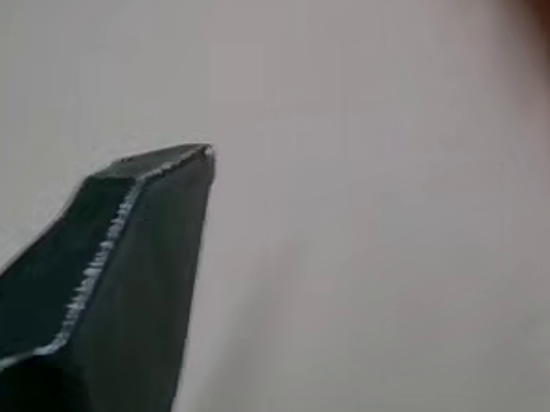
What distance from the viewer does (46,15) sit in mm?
213

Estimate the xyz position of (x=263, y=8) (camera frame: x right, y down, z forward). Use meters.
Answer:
(-0.003, -0.061, 0.223)

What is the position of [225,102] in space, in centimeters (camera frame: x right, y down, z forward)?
(-1.4, -3.0, 21.1)

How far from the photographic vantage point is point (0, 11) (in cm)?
21.1

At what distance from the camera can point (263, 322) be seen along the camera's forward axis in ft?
0.62

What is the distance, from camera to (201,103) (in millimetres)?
210

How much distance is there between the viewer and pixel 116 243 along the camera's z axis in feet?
0.23

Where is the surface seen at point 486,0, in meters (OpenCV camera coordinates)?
(0.072, -0.070, 0.236)

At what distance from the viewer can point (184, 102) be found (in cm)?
21.0

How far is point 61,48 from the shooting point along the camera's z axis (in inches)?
8.29

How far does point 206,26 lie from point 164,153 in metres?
0.12

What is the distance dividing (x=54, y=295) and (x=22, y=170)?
141mm

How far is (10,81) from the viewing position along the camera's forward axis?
20.5 cm

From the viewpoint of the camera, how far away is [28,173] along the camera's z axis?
19.8 centimetres
